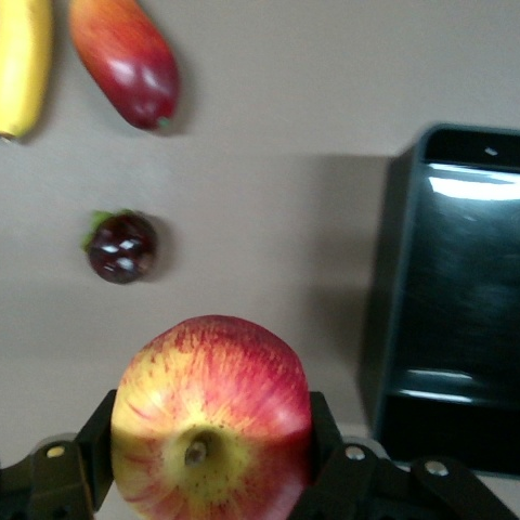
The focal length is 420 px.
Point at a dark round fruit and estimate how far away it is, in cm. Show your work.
Location: (120, 247)
Opposite edges: (97, 274), (148, 222)
Span in the image = sqrt((148 - 97)^2 + (274 - 222)^2) = 73 px
True span: about 5.9 cm
Distance = focal length * true span / span in the image = 420 * 5.9 / 73 = 33.9 cm
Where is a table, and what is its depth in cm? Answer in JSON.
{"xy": [271, 195], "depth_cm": 37.8}
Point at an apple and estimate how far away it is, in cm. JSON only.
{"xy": [211, 416], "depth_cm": 12.2}
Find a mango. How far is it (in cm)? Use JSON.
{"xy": [127, 60], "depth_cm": 31.1}
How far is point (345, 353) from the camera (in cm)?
39.8
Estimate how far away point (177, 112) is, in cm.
36.9
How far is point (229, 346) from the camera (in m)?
0.132
